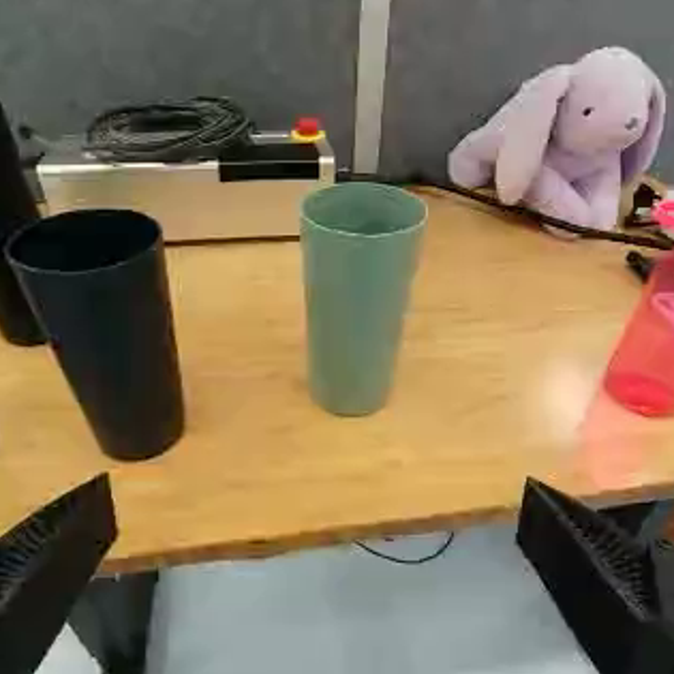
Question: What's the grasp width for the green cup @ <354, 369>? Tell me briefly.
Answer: I'd put it at 7.0 cm.

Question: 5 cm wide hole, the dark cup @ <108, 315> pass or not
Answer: No

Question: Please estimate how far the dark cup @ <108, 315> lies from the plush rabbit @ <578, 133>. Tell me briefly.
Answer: Approximately 59.5 cm.

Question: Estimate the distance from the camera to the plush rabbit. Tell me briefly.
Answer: Approximately 61.1 cm.

